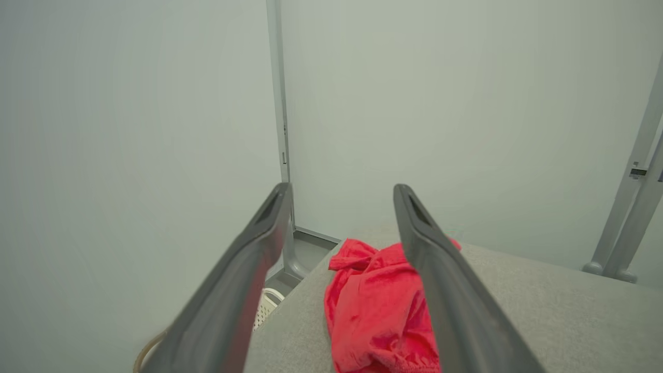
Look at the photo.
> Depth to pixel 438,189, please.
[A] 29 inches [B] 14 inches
A
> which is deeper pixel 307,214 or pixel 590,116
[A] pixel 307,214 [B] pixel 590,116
A
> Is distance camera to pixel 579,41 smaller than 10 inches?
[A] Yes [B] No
B
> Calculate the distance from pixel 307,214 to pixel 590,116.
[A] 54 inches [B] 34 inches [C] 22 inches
B
